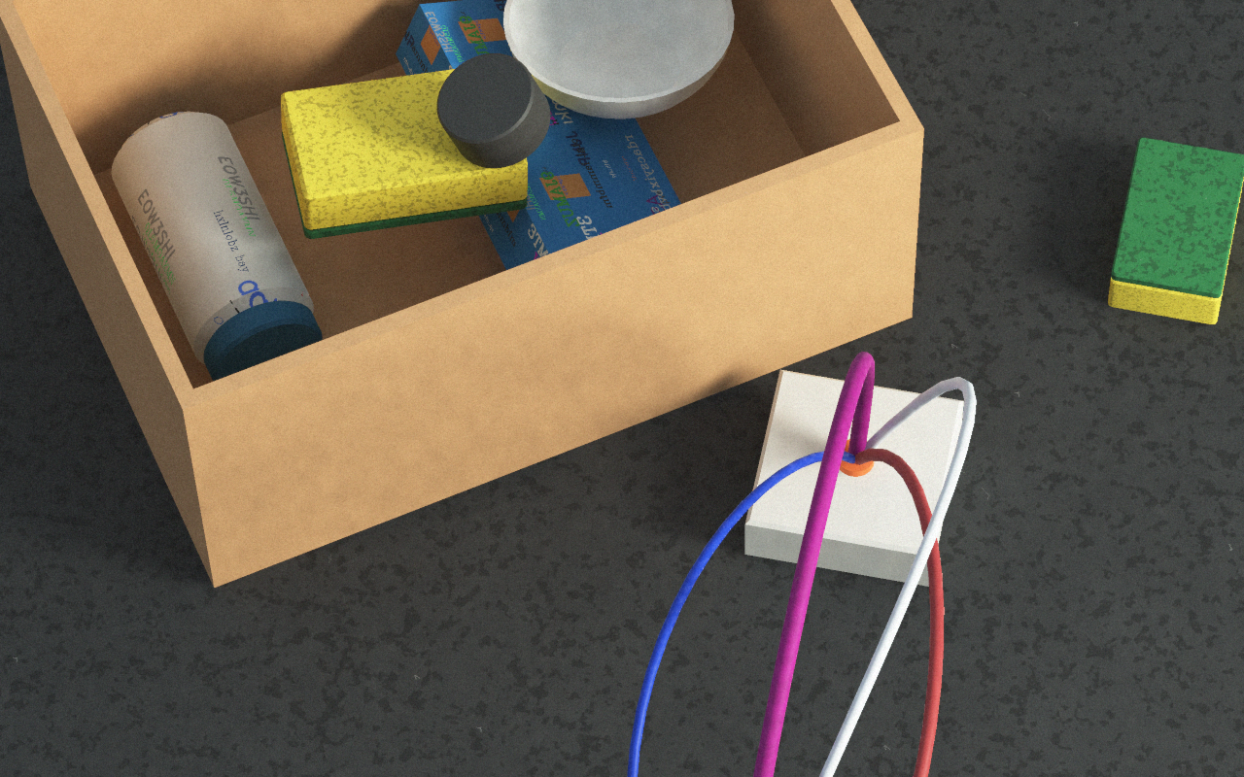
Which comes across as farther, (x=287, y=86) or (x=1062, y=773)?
(x=287, y=86)

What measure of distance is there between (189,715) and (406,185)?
0.916 feet

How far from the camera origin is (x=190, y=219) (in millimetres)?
2479

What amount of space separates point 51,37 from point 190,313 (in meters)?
0.153

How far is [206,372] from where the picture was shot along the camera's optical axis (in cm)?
250.6

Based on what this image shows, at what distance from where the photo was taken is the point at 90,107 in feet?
8.269

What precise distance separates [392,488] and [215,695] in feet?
0.439

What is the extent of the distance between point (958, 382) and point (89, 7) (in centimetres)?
47.9

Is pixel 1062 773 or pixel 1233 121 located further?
pixel 1233 121

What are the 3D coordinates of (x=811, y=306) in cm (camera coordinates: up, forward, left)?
(4.1, 246.8, -9.4)

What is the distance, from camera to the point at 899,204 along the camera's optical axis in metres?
2.423

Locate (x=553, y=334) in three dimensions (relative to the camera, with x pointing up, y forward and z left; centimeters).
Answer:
(2.6, 238.5, 3.3)

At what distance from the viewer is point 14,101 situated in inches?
98.28

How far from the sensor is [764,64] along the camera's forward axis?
2.579m

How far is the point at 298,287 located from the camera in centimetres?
247.1

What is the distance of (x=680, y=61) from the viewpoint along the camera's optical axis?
8.341ft
